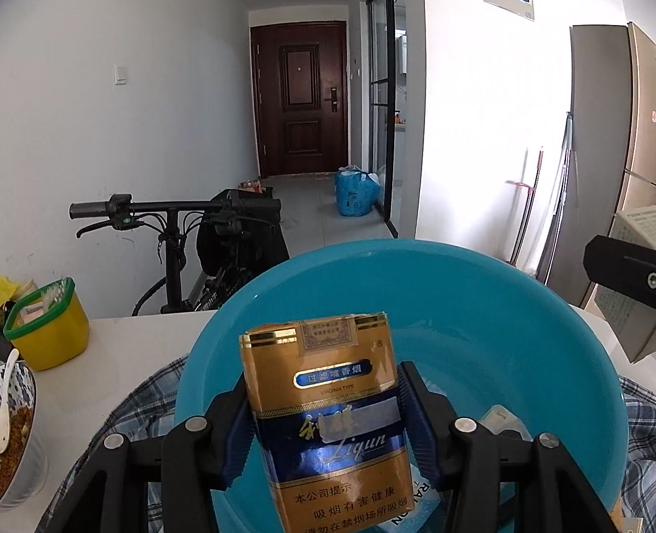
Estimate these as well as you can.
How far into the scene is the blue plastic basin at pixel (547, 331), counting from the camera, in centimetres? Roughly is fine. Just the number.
22

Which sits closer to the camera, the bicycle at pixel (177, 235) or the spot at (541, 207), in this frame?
bicycle at pixel (177, 235)

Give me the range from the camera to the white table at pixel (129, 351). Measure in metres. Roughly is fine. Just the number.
0.32

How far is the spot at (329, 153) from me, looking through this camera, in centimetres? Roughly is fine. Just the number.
388

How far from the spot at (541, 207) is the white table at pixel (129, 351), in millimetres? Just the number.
1957

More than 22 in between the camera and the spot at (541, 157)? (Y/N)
Y

